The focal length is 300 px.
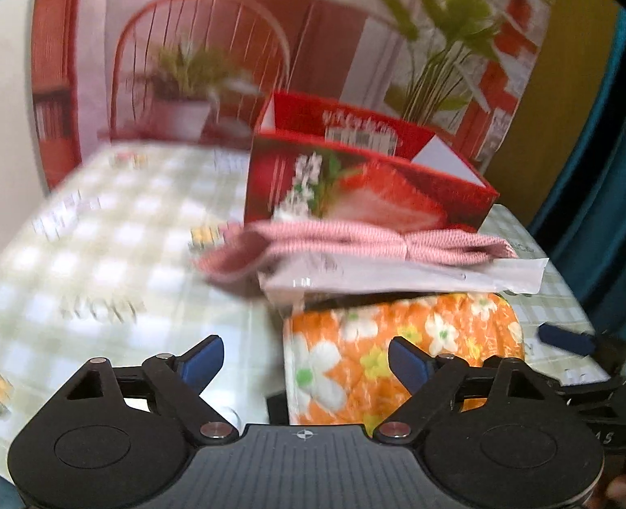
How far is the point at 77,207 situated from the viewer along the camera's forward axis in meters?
0.316

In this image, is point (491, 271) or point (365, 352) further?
point (491, 271)

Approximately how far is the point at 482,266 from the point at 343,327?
0.190m

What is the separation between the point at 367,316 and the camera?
212 mm

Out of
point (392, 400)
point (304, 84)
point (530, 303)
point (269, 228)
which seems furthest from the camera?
point (304, 84)

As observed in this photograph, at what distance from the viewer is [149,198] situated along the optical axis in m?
0.365

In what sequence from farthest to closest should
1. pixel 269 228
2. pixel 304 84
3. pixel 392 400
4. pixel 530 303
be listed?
pixel 304 84 → pixel 530 303 → pixel 269 228 → pixel 392 400

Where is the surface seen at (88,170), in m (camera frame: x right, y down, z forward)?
(-0.372, -0.143, 0.382)

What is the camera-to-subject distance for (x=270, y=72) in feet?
1.656

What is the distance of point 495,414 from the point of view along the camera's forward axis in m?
0.055

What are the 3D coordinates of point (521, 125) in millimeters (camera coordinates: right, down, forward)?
(500, -310, 539)

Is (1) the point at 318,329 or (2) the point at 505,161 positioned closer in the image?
(1) the point at 318,329

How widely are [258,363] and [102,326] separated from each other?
0.149m

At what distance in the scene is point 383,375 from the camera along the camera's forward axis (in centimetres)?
18.7

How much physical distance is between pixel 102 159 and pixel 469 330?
58.2 cm

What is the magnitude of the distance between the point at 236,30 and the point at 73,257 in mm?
481

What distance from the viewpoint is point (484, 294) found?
235mm

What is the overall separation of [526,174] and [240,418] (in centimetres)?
83.0

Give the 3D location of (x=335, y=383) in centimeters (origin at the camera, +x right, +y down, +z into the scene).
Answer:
(1.5, 8.5, 18.4)

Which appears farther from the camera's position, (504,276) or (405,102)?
(405,102)

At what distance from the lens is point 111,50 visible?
426mm

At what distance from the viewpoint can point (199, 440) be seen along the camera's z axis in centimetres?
5.3

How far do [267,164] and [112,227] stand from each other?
207 mm
